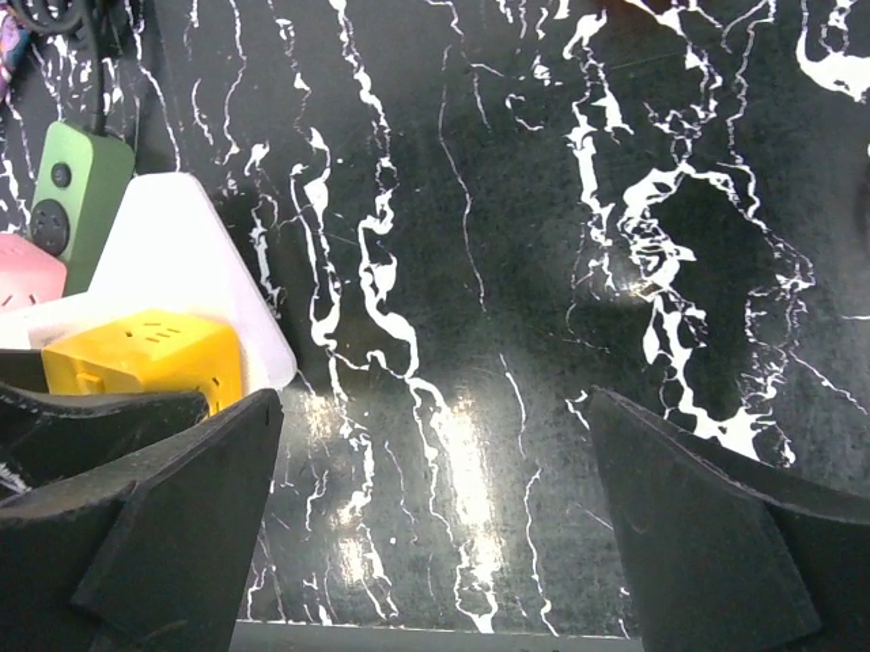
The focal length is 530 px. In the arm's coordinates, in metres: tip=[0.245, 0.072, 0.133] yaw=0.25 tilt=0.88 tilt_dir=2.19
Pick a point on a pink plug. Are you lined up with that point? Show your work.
Pink plug: pixel (31, 272)
Spot straight below the gripper: (536, 356)
Error right in the image ≈ -0.293 m
Error up in the image ≈ 0.046 m
Image right, in the arm's axes = (cos(yaw), sin(yaw)) = (cos(0.25), sin(0.25)) = (0.969, 0.247)
Image up, in the arm's axes = (-sin(yaw), cos(yaw)) = (-0.247, 0.969)
Move = error right × image right + error up × image up = -0.293 × (0.969, 0.247) + 0.046 × (-0.247, 0.969) = (-0.295, -0.028) m
New position = tip + move = (0.245, 0.072) + (-0.295, -0.028) = (-0.050, 0.044) m
Length of the move = √((-0.295)² + (-0.028)²) = 0.296 m
Lined up (within 0.02 m)? 0.296 ≥ 0.02, so no
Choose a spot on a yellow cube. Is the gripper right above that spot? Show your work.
Yellow cube: pixel (152, 349)
Spot straight below the gripper: (536, 356)
Error right in the image ≈ -0.149 m
Error up in the image ≈ 0.006 m
Image right, in the arm's axes = (cos(yaw), sin(yaw)) = (cos(0.25), sin(0.25)) = (0.969, 0.247)
Image up, in the arm's axes = (-sin(yaw), cos(yaw)) = (-0.247, 0.969)
Move = error right × image right + error up × image up = -0.149 × (0.969, 0.247) + 0.006 × (-0.247, 0.969) = (-0.146, -0.031) m
New position = tip + move = (0.245, 0.072) + (-0.146, -0.031) = (0.099, 0.041) m
Length of the move = √((-0.146)² + (-0.031)²) = 0.149 m
Lined up (within 0.02 m)? 0.149 ≥ 0.02, so no
